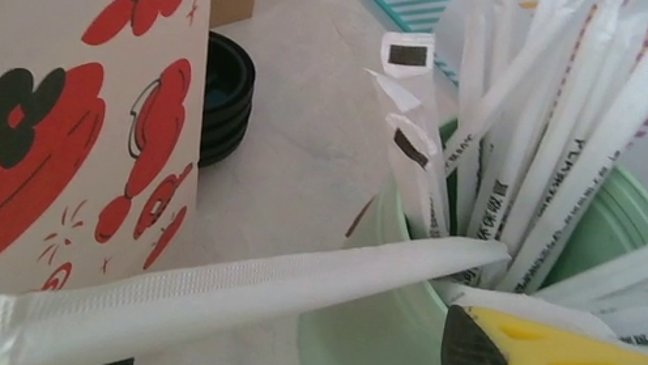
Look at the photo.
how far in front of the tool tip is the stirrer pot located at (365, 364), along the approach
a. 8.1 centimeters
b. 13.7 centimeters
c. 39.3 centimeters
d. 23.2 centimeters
a
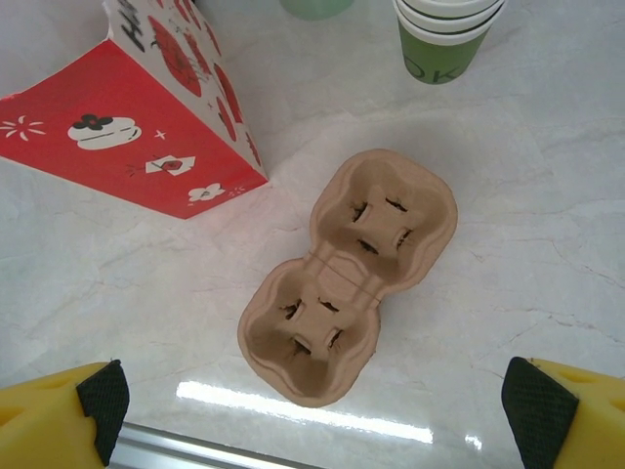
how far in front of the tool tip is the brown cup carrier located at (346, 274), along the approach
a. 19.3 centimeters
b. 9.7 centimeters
a
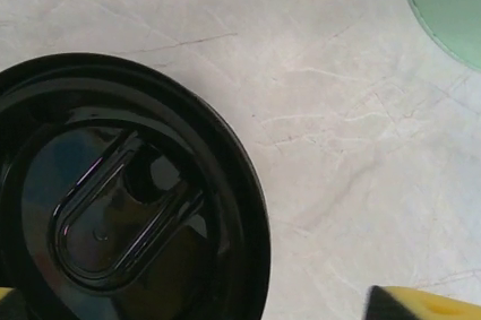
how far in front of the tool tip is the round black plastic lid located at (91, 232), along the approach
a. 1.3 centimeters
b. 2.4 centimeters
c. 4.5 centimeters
c
